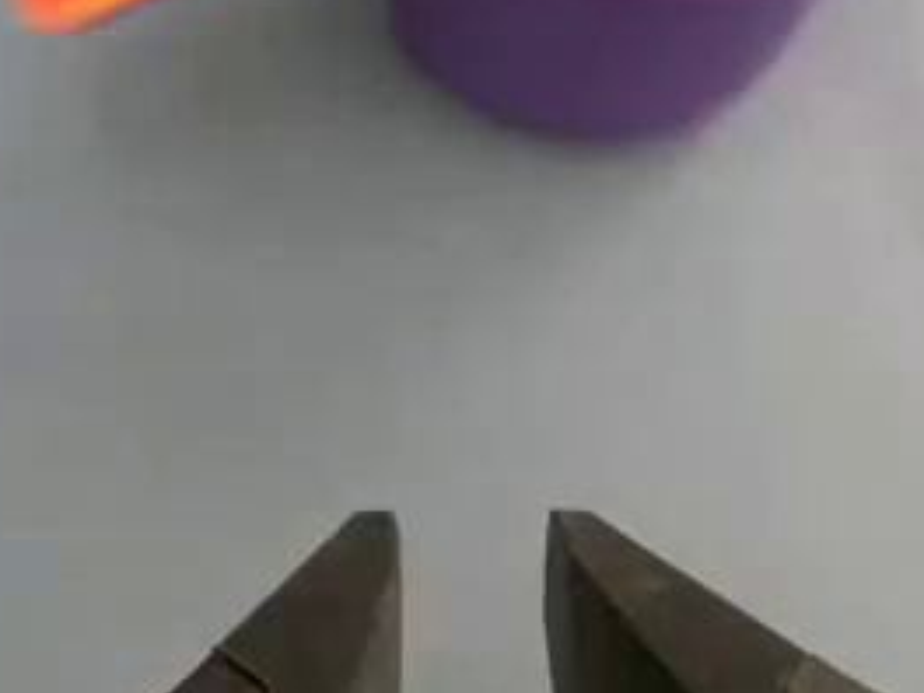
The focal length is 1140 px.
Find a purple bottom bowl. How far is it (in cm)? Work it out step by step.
Position in the image: (593, 54)
Edges: (404, 42), (782, 42)
Apparent size = 782 − 404 = 378 px
Actual size ≈ 6.8 cm
Distance from the camera = focal length × actual size / apparent size = 1140 × 6.8 / 378 = 20.5 cm
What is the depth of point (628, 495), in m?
0.19
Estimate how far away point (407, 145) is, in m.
0.21
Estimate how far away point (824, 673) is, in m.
0.07
